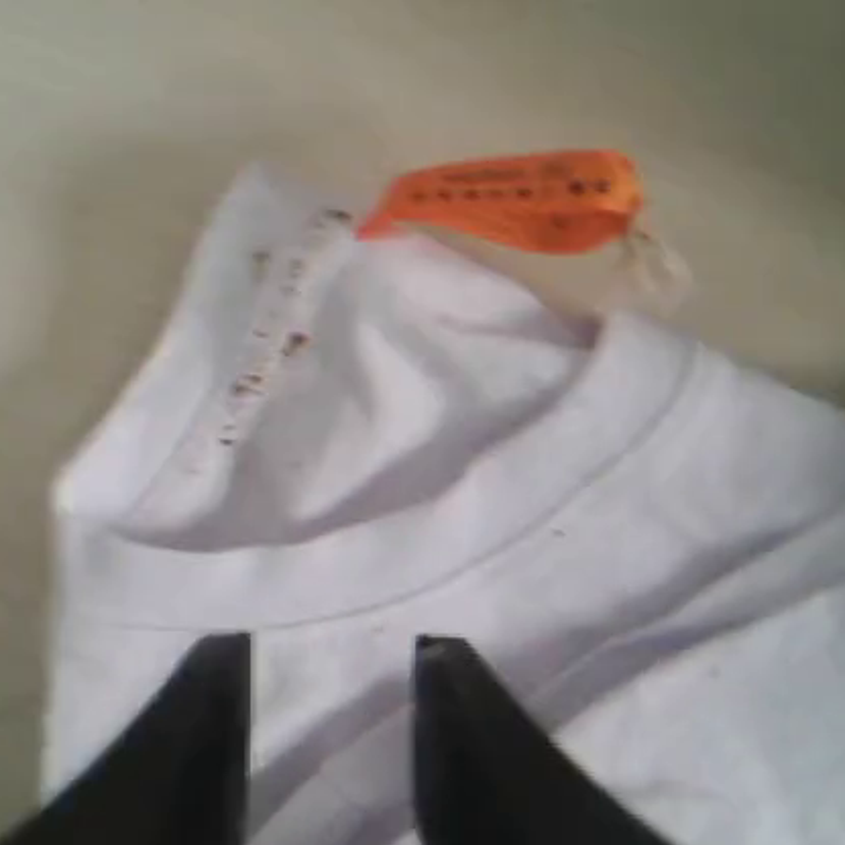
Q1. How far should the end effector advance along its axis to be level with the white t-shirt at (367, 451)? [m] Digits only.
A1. 0.097

